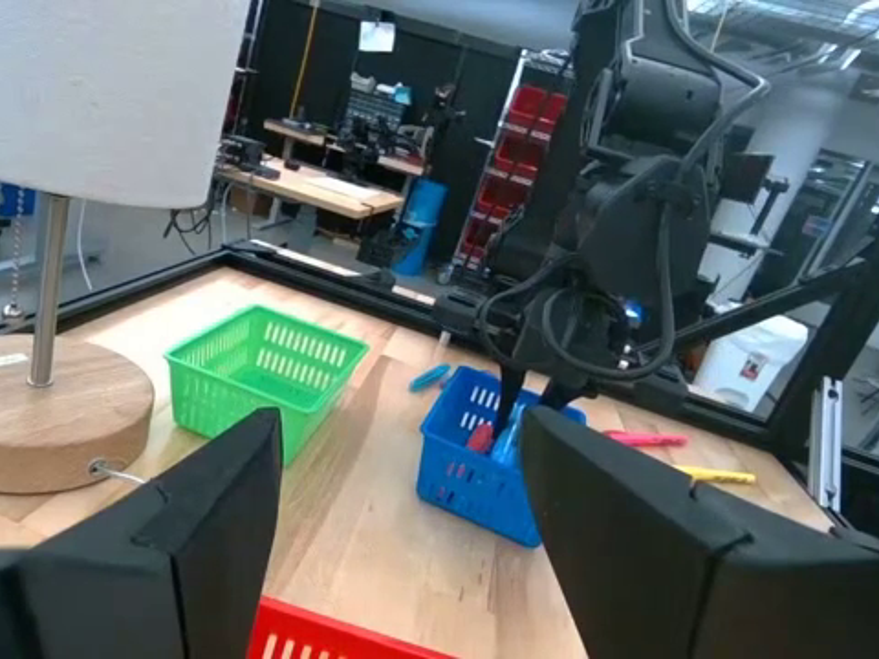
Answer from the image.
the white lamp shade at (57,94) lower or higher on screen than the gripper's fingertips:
higher
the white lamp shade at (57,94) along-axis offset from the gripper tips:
18.5 centimeters
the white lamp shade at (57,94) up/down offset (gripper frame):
up 6.7 centimeters
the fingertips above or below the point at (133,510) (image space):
above
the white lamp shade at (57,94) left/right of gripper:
left
